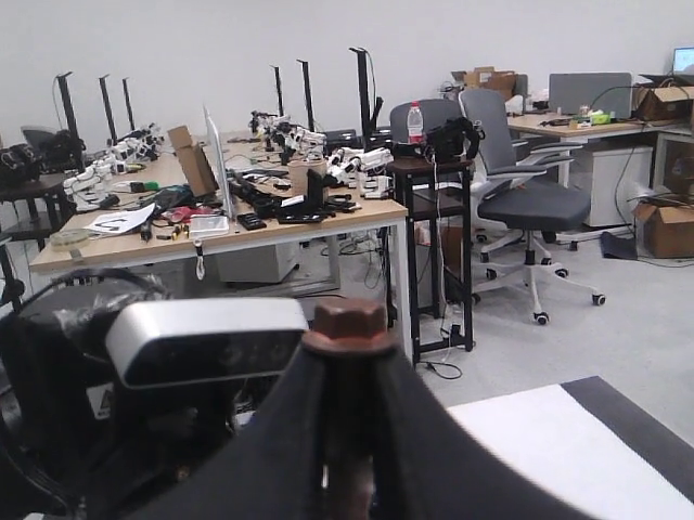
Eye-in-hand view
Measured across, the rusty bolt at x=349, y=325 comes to 1.5 cm.
